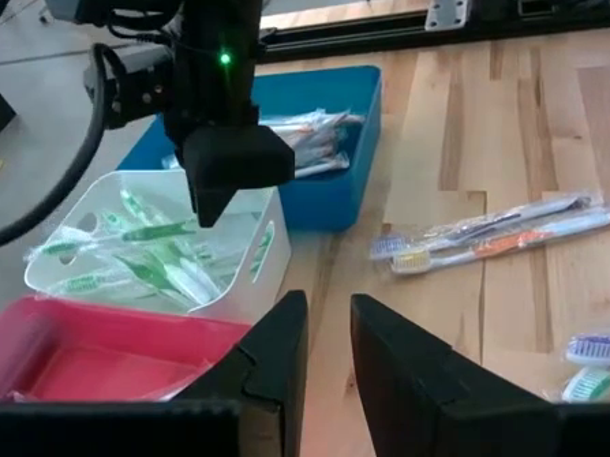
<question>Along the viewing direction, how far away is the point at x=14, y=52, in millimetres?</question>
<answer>3863</answer>
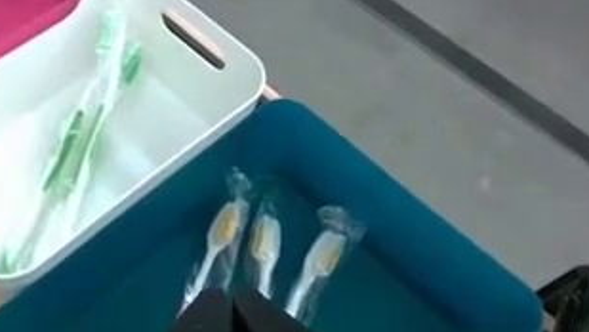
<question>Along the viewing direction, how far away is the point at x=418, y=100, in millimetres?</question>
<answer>1642</answer>
